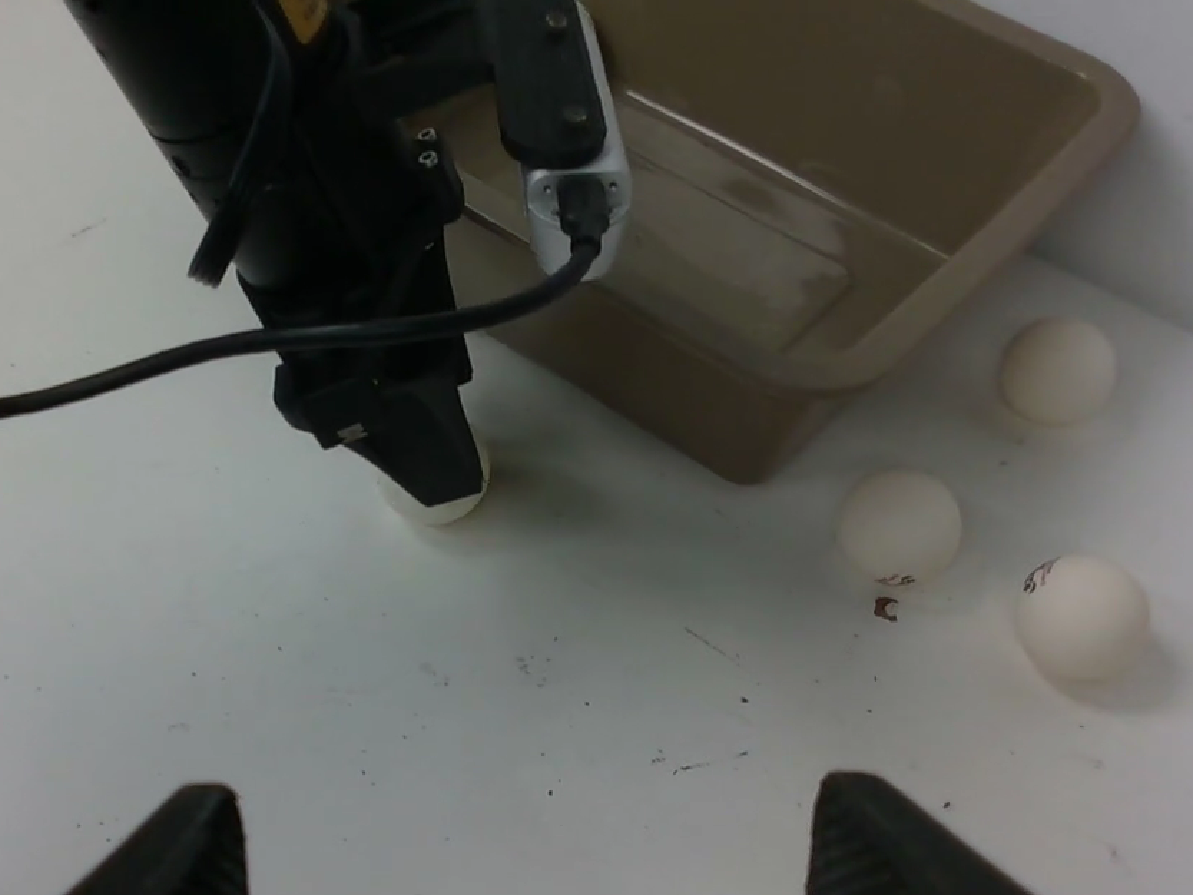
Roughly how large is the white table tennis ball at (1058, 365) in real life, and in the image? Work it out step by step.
Actual span ~ 3.9 cm
Opposite edges: (1058, 318), (1058, 424)
Apparent span = 424 - 318 = 106 px
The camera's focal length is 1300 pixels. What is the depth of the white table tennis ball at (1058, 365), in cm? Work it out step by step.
Distance = focal length * actual span / apparent span = 1300 * 3.9 / 106 = 47.8 cm
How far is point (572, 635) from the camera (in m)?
0.437
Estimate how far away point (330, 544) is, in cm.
45.6
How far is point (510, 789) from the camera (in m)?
0.402
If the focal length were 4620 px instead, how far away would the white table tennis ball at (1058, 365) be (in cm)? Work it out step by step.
Distance = focal length * actual span / apparent span = 4620 * 3.9 / 106 = 170.0 cm
